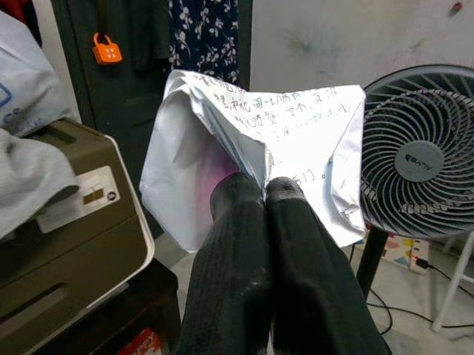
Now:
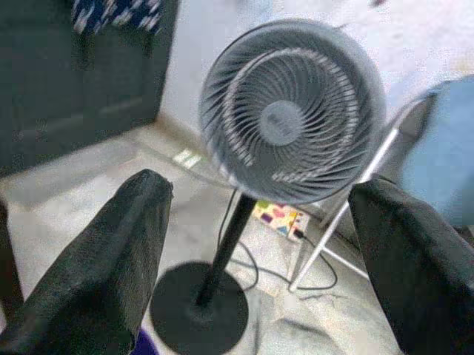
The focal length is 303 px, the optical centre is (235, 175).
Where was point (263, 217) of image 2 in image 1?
hidden
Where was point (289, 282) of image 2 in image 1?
[431, 321]
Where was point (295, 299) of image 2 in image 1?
[444, 341]
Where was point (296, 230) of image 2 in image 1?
[418, 259]
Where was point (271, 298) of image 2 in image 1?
[414, 341]
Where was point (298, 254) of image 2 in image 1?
[428, 286]
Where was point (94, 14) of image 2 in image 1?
hidden
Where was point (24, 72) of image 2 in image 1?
[145, 159]
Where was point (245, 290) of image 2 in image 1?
[383, 333]
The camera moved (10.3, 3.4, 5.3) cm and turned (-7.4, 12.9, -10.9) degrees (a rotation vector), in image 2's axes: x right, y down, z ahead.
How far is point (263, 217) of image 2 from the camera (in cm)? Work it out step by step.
In image 1: hidden, so can't triangulate
Depth ~ 122.4 cm
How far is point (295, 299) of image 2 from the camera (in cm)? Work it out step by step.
In image 1: (444, 341)
Lens distortion: small
Corrected for the turn = (444, 341) rotated by (7.4, -12.9, 10.9) degrees = (322, 304)
Parallax in x = 322 - 295 = 27 px
Pixels from centre = 322 - 235 = 87 px
Depth = (focal length * move right - pixels from centre * move ahead) / parallax = (303 * 10.3 - 87 * 5.3) / 27 = (3120.9 - 461.1) / 27 = 2659.8 / 27 = 98.5 cm
